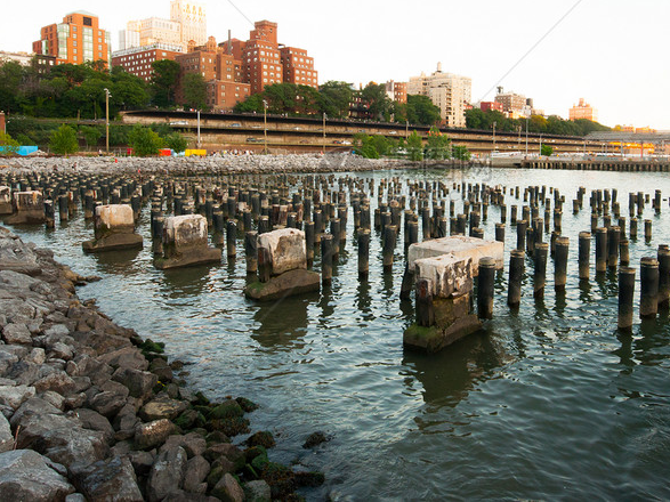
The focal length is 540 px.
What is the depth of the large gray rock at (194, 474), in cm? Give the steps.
Edge pixels: (200, 455), (192, 492)
Real size ≈ 40.2 cm
Size in the image = √((200 - 192)² + (492 - 455)²) = 38 px
Distance = focal length · real size / size in the image = 540 · 40.2 / 38 = 571.3 cm
